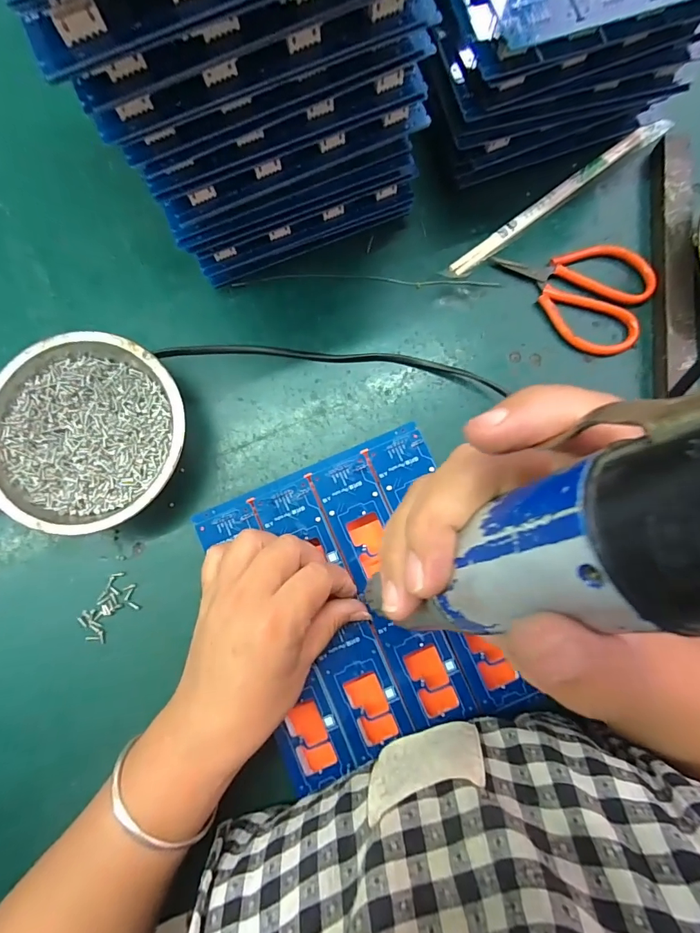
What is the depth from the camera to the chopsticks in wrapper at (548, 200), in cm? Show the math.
Edge pixels: (446, 275), (669, 121)
True span across the line of sight: about 20.9 cm
Span in the image = sqrt((669 - 446)^2 + (275 - 121)^2) = 271 px
Focal length: about 430 px
Distance from the camera = focal length * true span / span in the image = 430 * 20.9 / 271 = 33.2 cm
